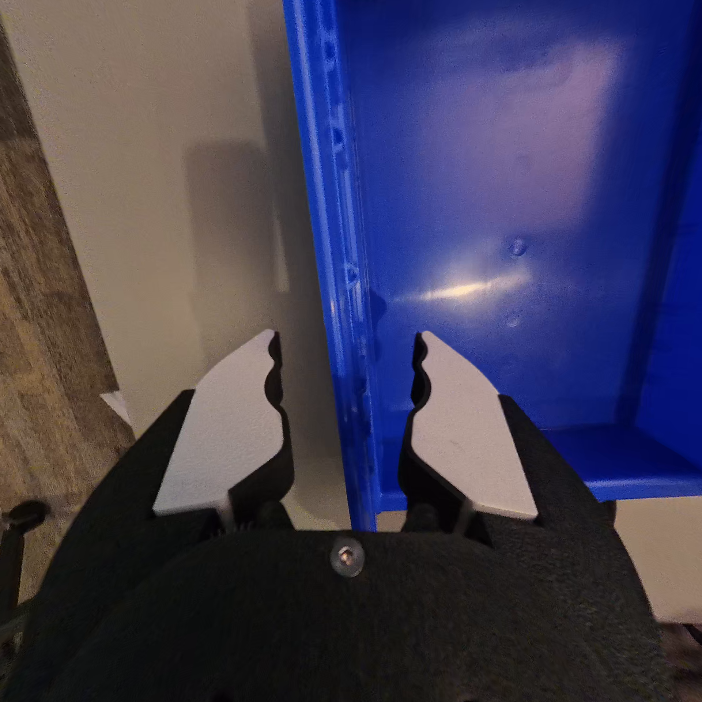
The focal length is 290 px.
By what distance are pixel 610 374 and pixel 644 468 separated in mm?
60

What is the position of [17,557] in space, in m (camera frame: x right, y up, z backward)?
(-1.245, -0.770, -1.099)

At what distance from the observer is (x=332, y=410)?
0.724 ft

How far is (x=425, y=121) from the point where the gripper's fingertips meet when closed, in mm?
125

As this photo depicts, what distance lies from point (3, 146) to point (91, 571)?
52.82 inches

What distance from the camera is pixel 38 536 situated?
1.295 m

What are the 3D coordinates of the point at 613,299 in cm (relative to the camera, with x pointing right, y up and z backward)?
(16.6, 3.3, -18.6)

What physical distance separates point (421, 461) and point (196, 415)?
0.061m

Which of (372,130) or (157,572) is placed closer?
(157,572)

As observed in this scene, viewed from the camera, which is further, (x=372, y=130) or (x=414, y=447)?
(x=372, y=130)

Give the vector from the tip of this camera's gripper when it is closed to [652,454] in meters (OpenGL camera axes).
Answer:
(0.196, -0.075, -0.047)

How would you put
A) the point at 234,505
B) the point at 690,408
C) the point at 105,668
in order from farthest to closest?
the point at 690,408 → the point at 234,505 → the point at 105,668

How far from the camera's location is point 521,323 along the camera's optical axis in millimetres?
193

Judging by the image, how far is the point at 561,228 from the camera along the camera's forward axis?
0.575ft

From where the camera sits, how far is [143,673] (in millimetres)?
38

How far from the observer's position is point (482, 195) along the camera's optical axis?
0.171 m

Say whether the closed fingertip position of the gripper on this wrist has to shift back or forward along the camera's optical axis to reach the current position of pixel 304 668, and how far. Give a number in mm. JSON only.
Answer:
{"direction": "back", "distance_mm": 106}

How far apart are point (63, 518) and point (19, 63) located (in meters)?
1.751

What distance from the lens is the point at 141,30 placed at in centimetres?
15.3

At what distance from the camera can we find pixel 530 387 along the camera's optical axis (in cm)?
20.7

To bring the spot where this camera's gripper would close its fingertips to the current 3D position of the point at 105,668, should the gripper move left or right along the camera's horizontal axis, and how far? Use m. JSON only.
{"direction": "left", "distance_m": 0.031}

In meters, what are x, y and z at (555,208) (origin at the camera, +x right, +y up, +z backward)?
(0.119, 0.083, -0.172)

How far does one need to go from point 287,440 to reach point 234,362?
4.2cm

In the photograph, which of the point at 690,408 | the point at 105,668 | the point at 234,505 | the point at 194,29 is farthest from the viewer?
the point at 690,408

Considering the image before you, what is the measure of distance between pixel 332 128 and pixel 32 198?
1.245m

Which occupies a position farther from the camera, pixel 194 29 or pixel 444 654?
pixel 194 29

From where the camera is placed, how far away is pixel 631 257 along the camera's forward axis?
179 mm
